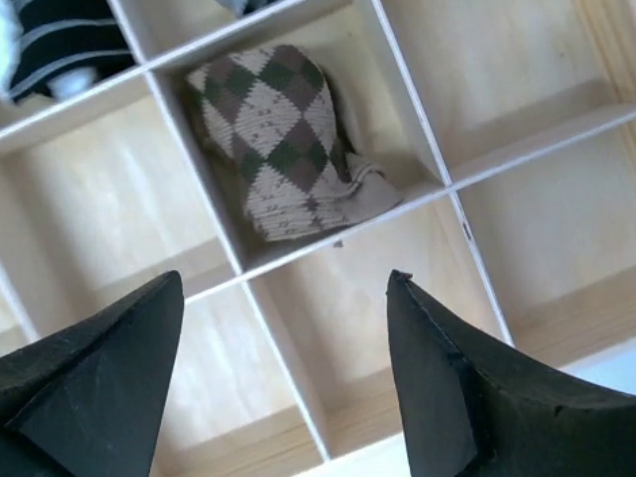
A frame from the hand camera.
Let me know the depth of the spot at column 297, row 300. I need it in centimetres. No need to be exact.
31 centimetres
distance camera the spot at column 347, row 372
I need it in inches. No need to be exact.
13 inches
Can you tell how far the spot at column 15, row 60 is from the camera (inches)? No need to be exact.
10 inches
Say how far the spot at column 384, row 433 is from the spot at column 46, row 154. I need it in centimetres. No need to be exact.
24 centimetres
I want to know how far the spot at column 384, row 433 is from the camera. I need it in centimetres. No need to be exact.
28 centimetres
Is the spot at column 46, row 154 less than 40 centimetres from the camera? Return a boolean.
true
